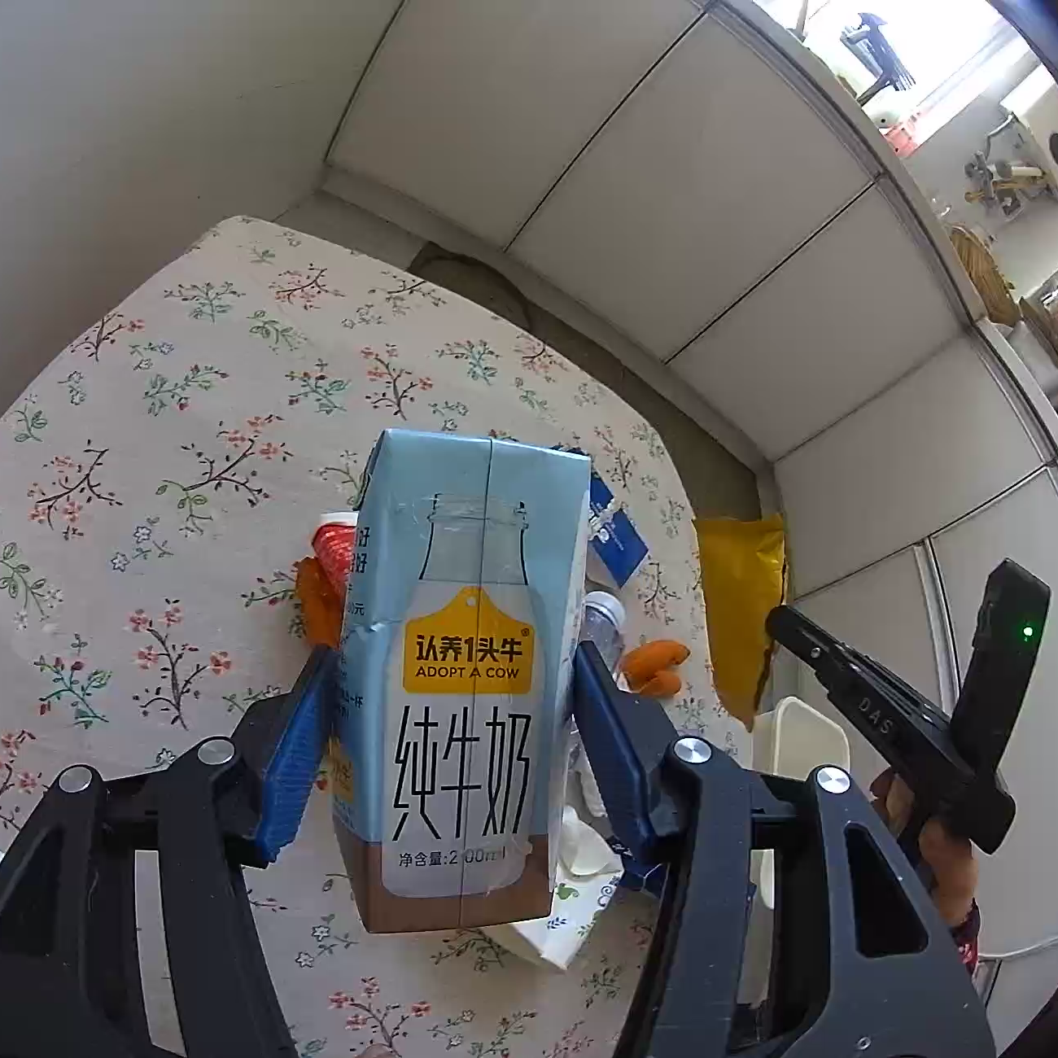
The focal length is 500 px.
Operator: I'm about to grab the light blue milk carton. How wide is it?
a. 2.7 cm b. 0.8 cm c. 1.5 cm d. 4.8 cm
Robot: d
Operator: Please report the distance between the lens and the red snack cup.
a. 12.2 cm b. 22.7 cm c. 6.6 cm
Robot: b
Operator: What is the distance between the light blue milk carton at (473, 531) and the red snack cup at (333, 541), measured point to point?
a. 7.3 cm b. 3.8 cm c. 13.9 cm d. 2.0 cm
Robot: c
